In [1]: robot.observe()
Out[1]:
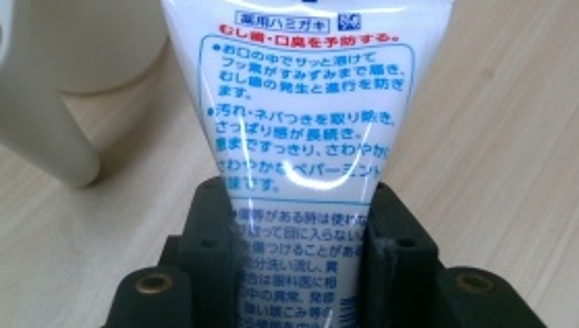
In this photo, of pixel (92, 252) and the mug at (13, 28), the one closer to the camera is the mug at (13, 28).
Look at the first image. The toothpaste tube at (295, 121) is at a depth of 3 inches.
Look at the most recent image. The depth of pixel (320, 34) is 3 inches.
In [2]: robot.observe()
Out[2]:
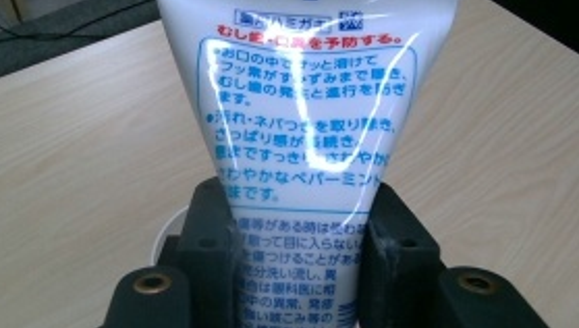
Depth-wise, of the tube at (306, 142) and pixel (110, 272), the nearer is the tube at (306, 142).
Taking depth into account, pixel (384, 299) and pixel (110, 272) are 10 inches apart.
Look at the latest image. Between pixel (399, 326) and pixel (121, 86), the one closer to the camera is pixel (399, 326).
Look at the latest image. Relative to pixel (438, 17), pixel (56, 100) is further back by 11 inches.
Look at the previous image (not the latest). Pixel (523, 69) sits 9 inches from the camera.
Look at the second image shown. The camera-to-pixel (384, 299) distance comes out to 3 inches.
